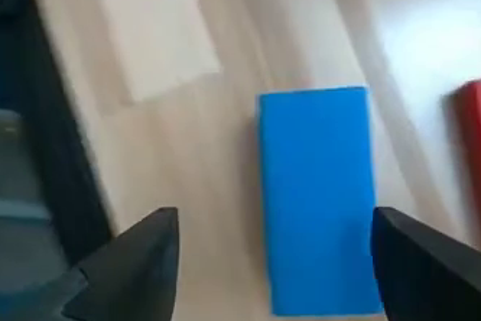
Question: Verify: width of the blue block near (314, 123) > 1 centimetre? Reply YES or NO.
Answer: YES

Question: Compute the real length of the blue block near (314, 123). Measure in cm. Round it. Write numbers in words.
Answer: six centimetres

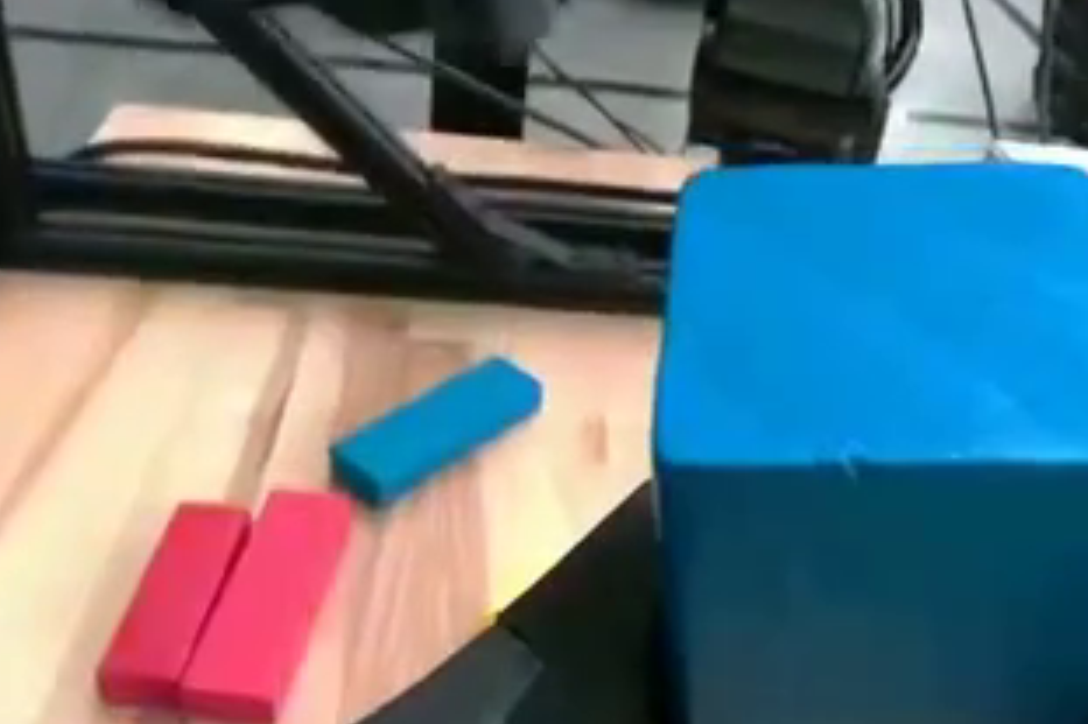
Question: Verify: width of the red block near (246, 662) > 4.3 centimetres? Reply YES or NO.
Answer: NO

